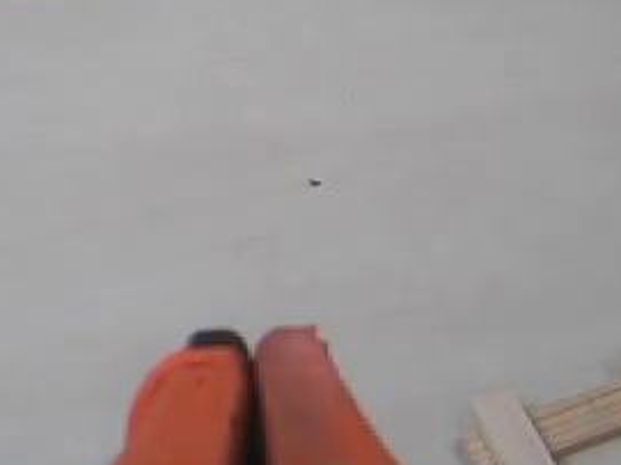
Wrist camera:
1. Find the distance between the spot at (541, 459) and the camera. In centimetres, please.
Close to 43.0 cm.
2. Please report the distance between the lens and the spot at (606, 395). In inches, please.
Maybe 18.2 in.
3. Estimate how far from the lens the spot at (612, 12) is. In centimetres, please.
Looks like 69.4 cm.
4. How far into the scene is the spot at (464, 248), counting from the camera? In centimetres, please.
Depth: 52.0 cm.
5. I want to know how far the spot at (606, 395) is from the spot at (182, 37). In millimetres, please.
My estimate is 289 mm.
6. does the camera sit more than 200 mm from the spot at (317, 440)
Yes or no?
no
